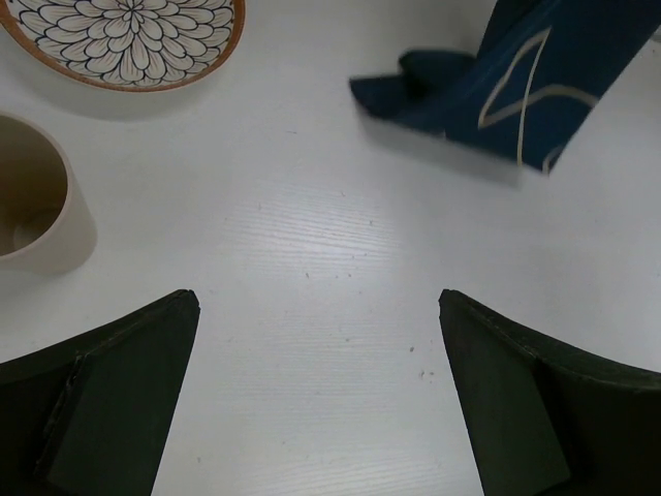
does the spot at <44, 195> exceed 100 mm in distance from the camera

yes

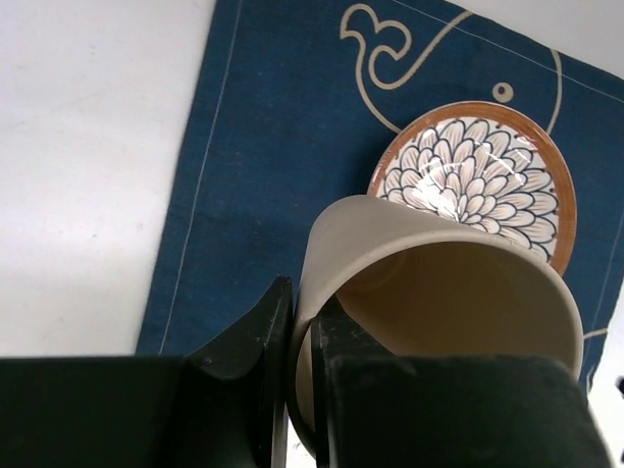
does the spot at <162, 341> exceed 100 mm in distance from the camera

yes

